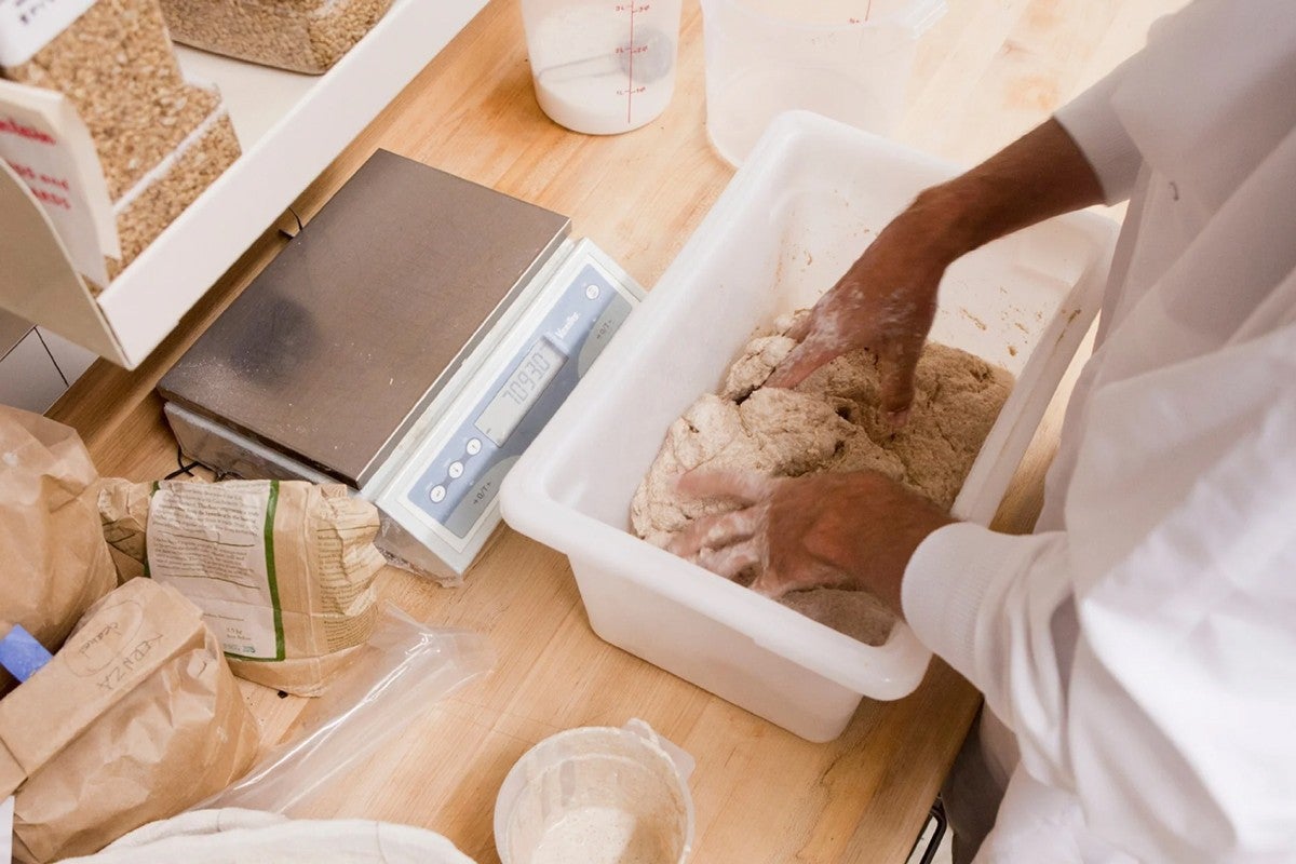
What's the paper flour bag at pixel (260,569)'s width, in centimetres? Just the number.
12.7
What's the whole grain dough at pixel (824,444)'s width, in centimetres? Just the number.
26.6
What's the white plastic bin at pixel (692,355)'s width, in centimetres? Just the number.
30.5
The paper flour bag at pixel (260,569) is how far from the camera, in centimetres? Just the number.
107.3
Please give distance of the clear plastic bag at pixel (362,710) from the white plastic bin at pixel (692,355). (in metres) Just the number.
0.374
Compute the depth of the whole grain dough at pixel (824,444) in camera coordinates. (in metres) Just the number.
1.216
